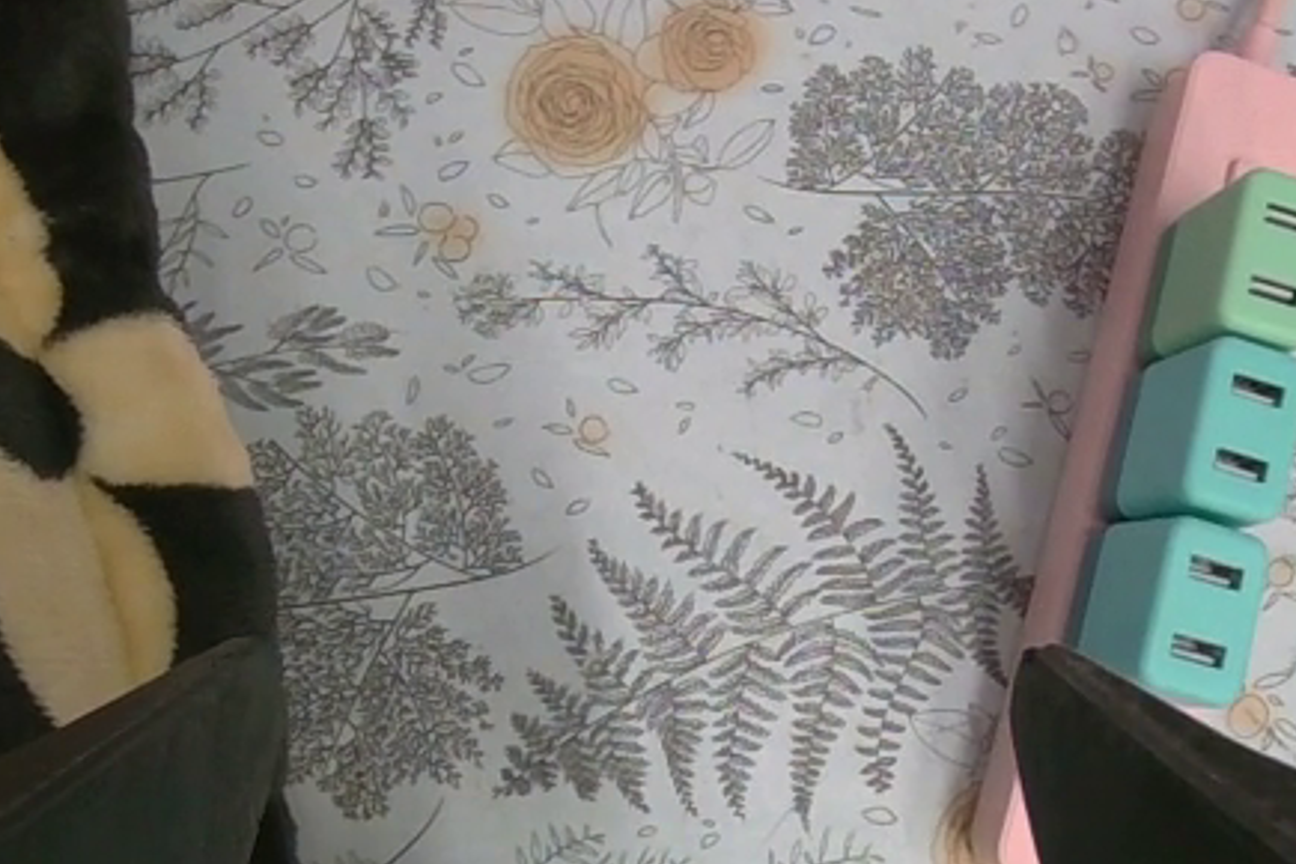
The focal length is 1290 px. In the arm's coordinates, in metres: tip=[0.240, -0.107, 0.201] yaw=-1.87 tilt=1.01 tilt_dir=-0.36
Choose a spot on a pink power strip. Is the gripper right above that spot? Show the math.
Pink power strip: at (1243, 117)
Spot straight below the gripper: (584, 668)
Offset right in the image ≈ 0.176 m
Offset up in the image ≈ 0.149 m
Image right, in the arm's axes = (cos(yaw), sin(yaw)) = (cos(-1.87), sin(-1.87)) = (-0.295, -0.956)
Image up, in the arm's axes = (-sin(yaw), cos(yaw)) = (0.956, -0.295)
Move = offset right × image right + offset up × image up = 0.176 × (-0.295, -0.956) + 0.149 × (0.956, -0.295) = (0.091, -0.212) m
New position = tip + move = (0.240, -0.107) + (0.091, -0.212) = (0.331, -0.319) m
Distance to move = √(0.091² + (-0.212)²) = 0.231 m
Lined up (within 0.02 m)? 0.231 ≥ 0.02, so no
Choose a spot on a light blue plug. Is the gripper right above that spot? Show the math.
Light blue plug: at (1166, 630)
Spot straight below the gripper: (584, 668)
Offset right in the image ≈ 0.124 m
Offset up in the image ≈ 0.009 m
Image right, in the arm's axes = (cos(yaw), sin(yaw)) = (cos(-1.87), sin(-1.87)) = (-0.295, -0.956)
Image up, in the arm's axes = (-sin(yaw), cos(yaw)) = (0.956, -0.295)
Move = offset right × image right + offset up × image up = 0.124 × (-0.295, -0.956) + 0.009 × (0.956, -0.295) = (-0.028, -0.121) m
New position = tip + move = (0.240, -0.107) + (-0.028, -0.121) = (0.212, -0.228) m
Distance to move = √((-0.028)² + (-0.121)²) = 0.124 m
Lined up (within 0.02 m)? 0.124 ≥ 0.02, so no
